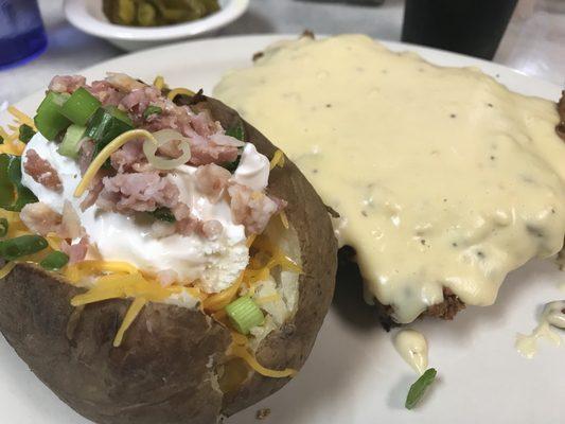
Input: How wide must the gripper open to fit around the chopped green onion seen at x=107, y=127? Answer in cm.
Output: 0.8
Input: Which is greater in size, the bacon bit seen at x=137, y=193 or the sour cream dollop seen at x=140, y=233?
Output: sour cream dollop
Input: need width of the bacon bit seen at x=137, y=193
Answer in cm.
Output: 0.9
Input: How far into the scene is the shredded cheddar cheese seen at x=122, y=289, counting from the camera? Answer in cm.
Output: 21.6
